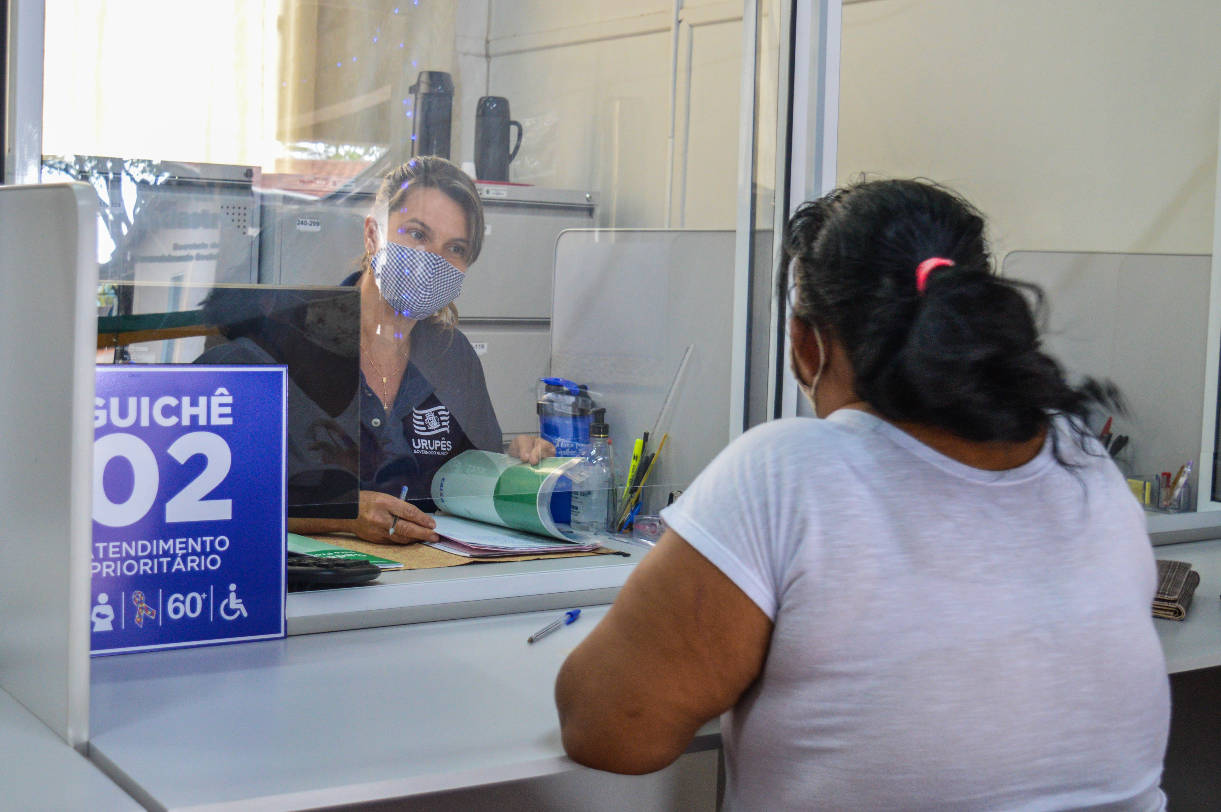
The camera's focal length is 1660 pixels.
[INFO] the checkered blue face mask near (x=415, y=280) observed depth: 2.39 m
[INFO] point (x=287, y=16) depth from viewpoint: 2.27 m
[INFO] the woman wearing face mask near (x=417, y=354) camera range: 2.40 m
